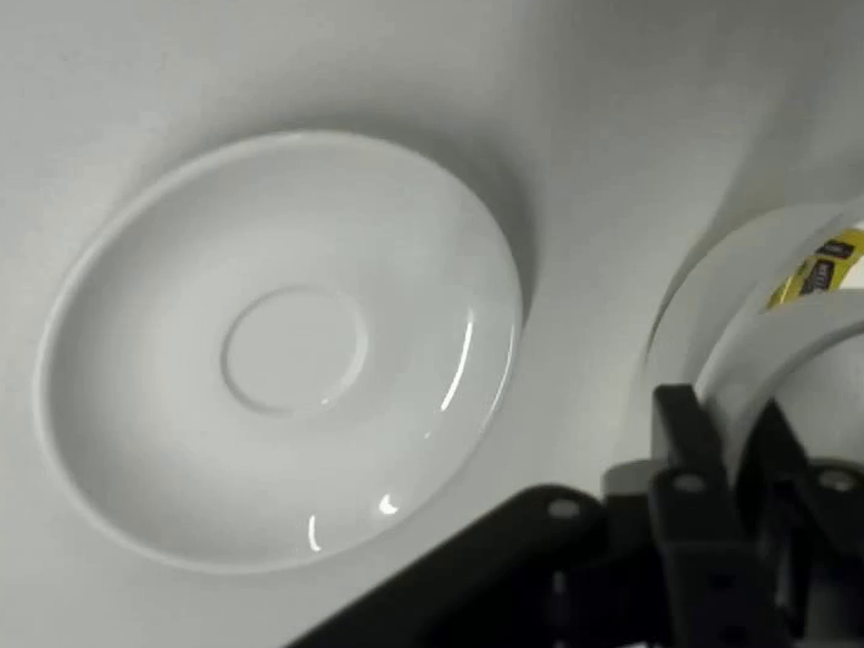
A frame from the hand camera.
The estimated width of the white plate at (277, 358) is 120 millimetres.
